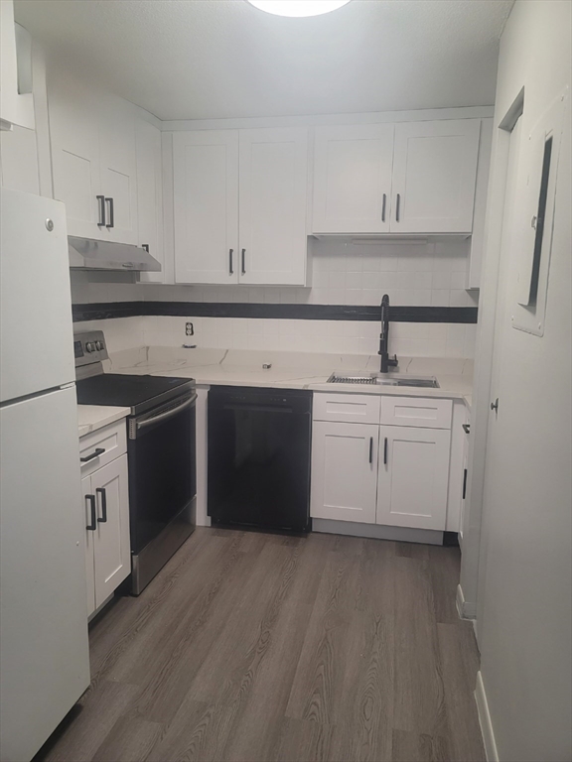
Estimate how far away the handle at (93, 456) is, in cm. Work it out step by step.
Edge pixels: (80, 461), (104, 448)
Physical size ~ 10.9 cm
Apparent size = sqrt((104 - 80)**2 + (461 - 448)**2) = 27 px
Focal length ~ 550 px
Depth = focal length * physical size / apparent size = 550 * 10.9 / 27 = 222.0 cm
